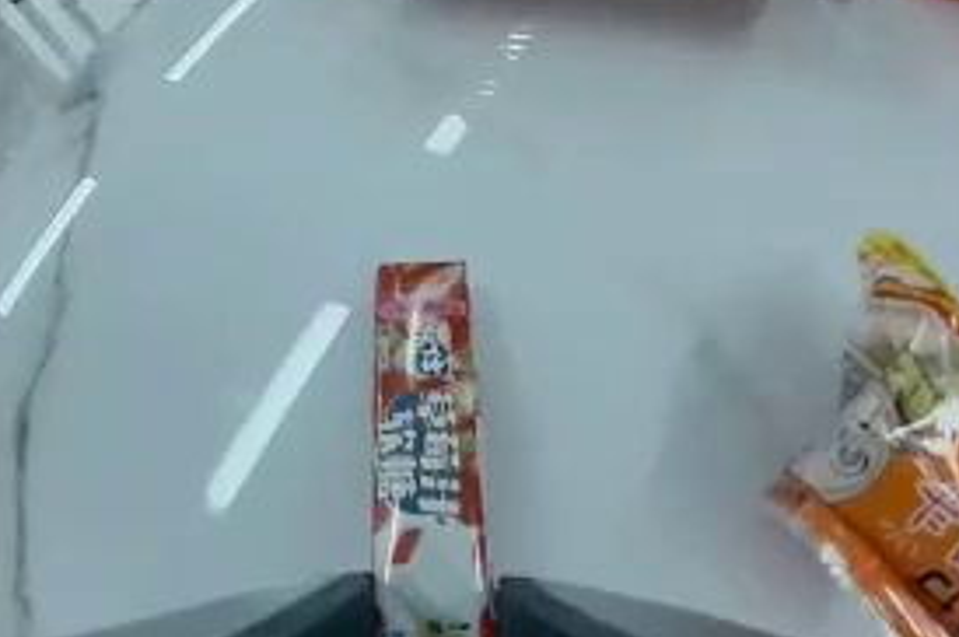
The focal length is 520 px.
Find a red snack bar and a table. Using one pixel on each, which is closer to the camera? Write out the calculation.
Red snack bar: pixel (428, 425), depth ≈ 11.6 cm
Table: pixel (649, 145), depth ≈ 16.7 cm
Comparison: 11.6 < 16.7
Closer to the camera: red snack bar
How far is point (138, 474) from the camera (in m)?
0.160
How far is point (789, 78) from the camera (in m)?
0.166
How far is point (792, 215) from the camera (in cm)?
14.8
